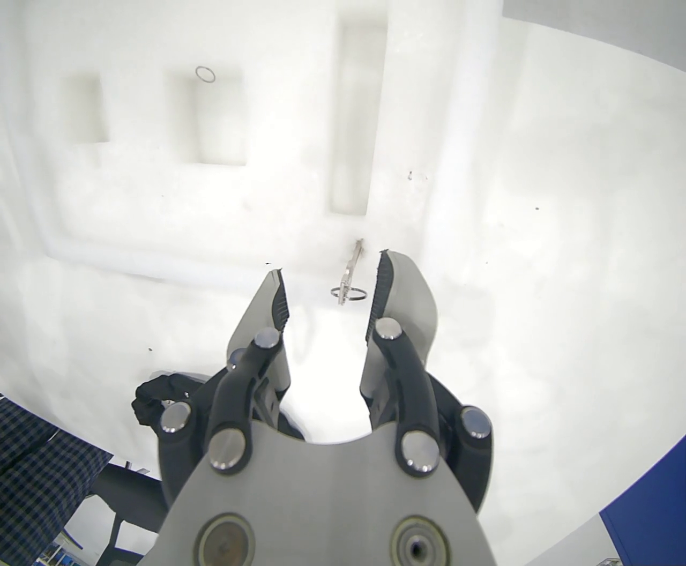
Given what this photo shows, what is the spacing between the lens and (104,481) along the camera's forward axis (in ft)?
2.751

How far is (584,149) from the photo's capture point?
0.135 metres

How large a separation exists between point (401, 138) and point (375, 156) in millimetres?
16

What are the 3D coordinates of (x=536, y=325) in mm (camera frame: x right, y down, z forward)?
(158, 40, 192)

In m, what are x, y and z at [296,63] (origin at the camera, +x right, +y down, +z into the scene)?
(-0.020, -0.113, 0.135)

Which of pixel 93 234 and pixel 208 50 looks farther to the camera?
pixel 93 234

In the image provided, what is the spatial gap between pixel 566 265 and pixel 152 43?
0.301 meters

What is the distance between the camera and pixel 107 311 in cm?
27.5

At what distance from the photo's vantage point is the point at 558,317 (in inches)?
7.34

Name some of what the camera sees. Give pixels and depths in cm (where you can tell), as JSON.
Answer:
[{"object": "loose wire ring", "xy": [206, 74]}, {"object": "white foam block", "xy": [215, 213], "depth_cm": 17.3}, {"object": "small silver key", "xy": [351, 264], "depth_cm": 16.2}]

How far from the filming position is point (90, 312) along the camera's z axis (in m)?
0.283

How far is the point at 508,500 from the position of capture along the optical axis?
274 millimetres

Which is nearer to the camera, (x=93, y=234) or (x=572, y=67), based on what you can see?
(x=572, y=67)

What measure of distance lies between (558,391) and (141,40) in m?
0.397

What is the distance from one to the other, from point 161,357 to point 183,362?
0.029 m

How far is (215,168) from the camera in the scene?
162mm

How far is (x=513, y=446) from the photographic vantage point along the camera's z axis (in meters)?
0.242

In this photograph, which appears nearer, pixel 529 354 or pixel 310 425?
pixel 529 354
